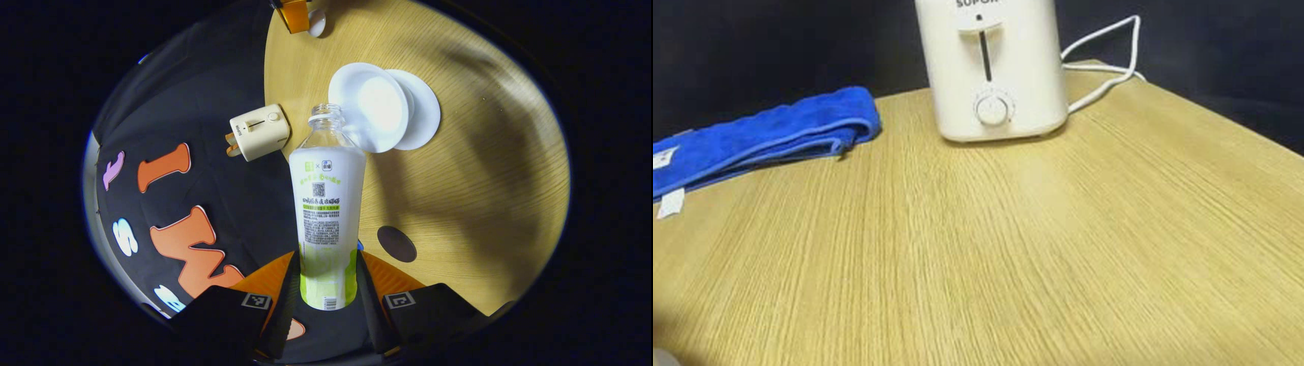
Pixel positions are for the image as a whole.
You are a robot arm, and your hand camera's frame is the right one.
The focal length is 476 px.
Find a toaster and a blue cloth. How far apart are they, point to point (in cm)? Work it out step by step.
Toaster: at (994, 56), depth: about 40.9 cm
Blue cloth: at (743, 143), depth: about 49.8 cm
Difference in the image plane: about 30.3 cm
Depth difference = 49.8 - 40.9 = 8.9 cm
Total distance = sqrt(difference in the image plane^2 + depth difference^2) = sqrt(30.3^2 + 8.9^2) = 31.6 cm
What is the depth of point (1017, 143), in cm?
45.3
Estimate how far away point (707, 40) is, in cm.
55.8
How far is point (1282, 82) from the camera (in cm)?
63.6
